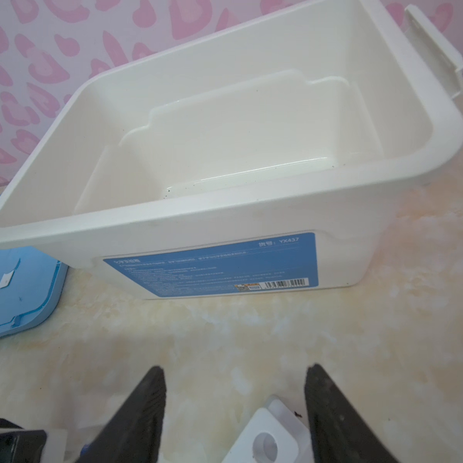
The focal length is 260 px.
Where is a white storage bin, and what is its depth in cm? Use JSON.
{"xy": [365, 223], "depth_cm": 16.6}
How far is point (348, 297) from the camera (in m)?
0.263
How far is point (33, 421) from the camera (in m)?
0.289
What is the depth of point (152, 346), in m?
0.296
